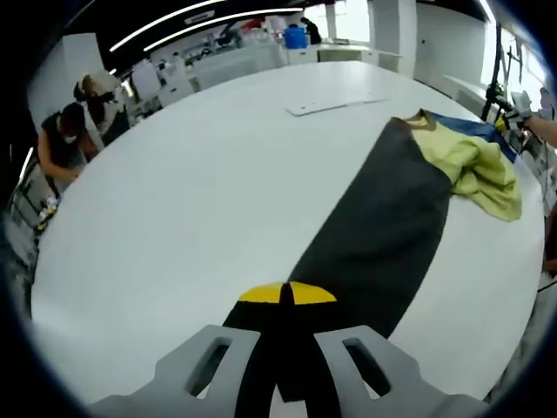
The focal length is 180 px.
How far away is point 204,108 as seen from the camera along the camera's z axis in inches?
18.99

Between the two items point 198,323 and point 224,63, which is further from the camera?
point 224,63

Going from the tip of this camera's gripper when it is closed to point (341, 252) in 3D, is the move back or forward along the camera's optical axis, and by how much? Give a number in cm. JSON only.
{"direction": "forward", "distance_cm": 2.6}

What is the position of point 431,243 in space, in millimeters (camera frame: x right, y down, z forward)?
(151, 39, 145)

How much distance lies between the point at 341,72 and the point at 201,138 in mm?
590

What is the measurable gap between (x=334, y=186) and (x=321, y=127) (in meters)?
0.140

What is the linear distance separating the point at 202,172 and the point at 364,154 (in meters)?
0.259

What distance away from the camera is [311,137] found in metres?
0.285

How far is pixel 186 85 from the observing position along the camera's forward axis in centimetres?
153.1

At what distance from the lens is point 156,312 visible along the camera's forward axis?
151 mm

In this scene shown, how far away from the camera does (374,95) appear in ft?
1.283

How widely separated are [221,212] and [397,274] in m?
0.212

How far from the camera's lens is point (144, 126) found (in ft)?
1.936

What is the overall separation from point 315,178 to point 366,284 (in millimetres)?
146

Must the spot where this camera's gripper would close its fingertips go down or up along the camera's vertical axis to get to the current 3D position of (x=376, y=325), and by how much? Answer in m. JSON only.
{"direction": "down", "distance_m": 0.045}

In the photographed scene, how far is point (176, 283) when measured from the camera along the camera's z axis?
0.570 feet

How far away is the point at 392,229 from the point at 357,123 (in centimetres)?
23.1

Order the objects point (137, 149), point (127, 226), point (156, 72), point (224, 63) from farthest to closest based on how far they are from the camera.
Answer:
point (156, 72)
point (224, 63)
point (137, 149)
point (127, 226)

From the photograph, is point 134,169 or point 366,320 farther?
point 134,169

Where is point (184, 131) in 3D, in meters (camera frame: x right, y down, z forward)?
(-0.267, -0.197, 0.409)

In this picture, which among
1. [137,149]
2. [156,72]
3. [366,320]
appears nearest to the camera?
[366,320]

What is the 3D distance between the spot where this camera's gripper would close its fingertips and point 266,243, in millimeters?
72

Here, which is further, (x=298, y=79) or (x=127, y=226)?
(x=298, y=79)

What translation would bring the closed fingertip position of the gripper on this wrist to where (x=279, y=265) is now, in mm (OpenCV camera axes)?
(-3, 7, 51)

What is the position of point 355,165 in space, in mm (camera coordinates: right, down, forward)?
(94, -55, 234)

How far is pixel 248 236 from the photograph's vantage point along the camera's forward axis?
20.2cm

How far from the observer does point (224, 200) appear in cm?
24.0
